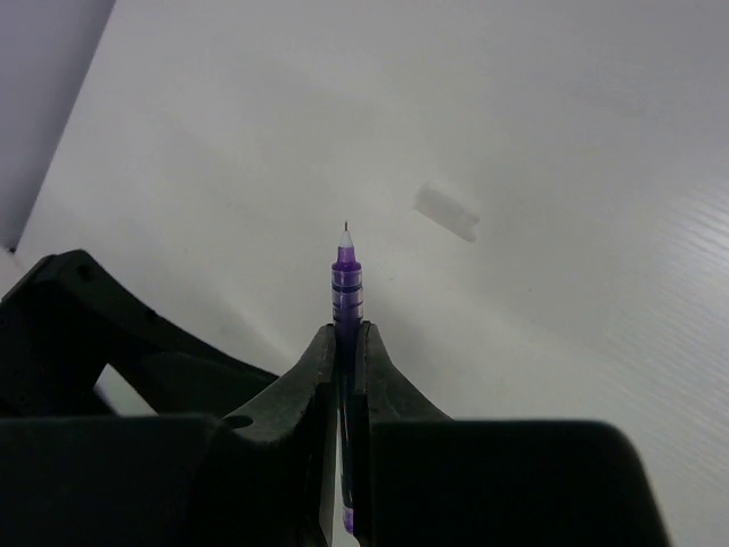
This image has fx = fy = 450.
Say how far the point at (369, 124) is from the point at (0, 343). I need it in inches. 9.1 in
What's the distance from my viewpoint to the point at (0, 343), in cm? 15.7 cm
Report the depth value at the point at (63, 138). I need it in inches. 19.5 in
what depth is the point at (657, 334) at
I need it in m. 0.210 m
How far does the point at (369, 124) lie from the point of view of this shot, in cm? 29.9 cm
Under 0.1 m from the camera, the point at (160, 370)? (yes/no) No
